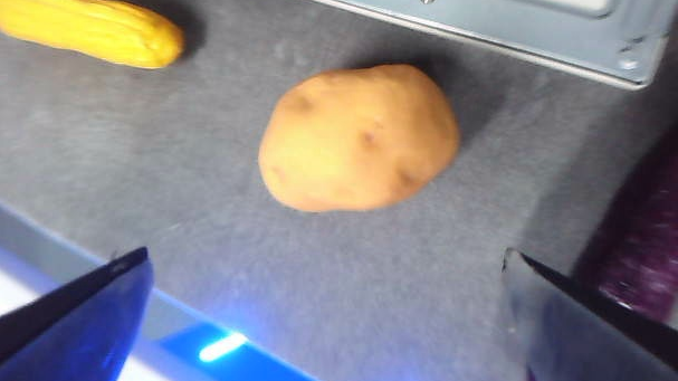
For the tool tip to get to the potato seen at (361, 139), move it one inch right, zero inches up and three inches forward.
